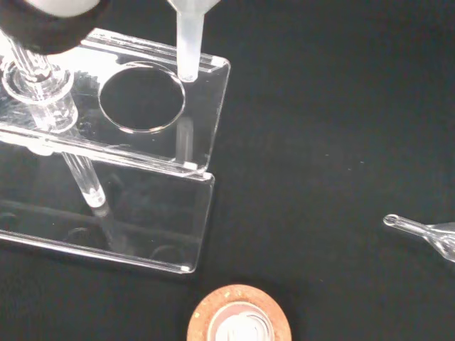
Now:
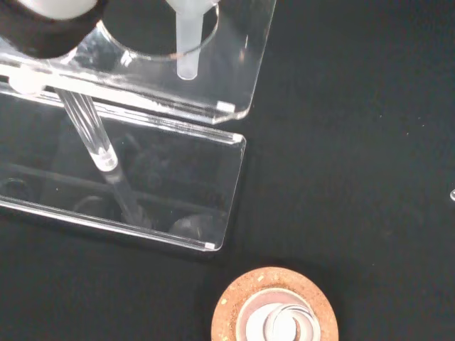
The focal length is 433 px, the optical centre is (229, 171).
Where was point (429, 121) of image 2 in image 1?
[366, 160]
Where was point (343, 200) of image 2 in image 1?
[296, 227]
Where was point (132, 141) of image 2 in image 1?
[117, 181]
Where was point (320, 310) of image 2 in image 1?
[276, 319]
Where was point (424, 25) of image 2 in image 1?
[362, 79]
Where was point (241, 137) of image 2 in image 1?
[210, 175]
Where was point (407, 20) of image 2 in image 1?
[348, 75]
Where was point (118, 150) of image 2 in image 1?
[105, 188]
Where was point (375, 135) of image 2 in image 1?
[322, 172]
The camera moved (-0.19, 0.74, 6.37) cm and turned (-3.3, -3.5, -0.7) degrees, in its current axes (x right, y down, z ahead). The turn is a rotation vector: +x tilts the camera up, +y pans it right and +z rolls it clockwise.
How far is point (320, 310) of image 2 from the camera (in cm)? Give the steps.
In image 1: (276, 319)
Lens distortion: small
Corrected for the turn = (276, 319) rotated by (3.3, 3.5, 0.7) degrees = (300, 293)
Parallax in x = 300 − 320 = -20 px
Pixels from centre = 300 − 229 = 71 px
Depth = (focal length × move right − pixels from centre × move ahead) ÷ parallax = (433 × (-0.19) − 71 × 6.37) ÷ (-20) = (-82.27 − 452.27) ÷ (-20) = -534.54 ÷ (-20) = 26.7 cm
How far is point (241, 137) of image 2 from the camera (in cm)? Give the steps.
In image 1: (210, 175)
Lens distortion: small
Corrected for the turn = (210, 175) rotated by (3.3, 3.5, 0.7) degrees = (237, 150)
Parallax in y = 150 − 137 = 13 px
Pixels from centre = 150 − 171 = -21 px
Depth = (focal length × move down − pixels from centre × move ahead) ÷ parallax = (433 × 0.74 − (-21) × 6.37) ÷ 13 = (320.42 − (-133.77)) ÷ 13 = 454.19 ÷ 13 = 34.9 cm
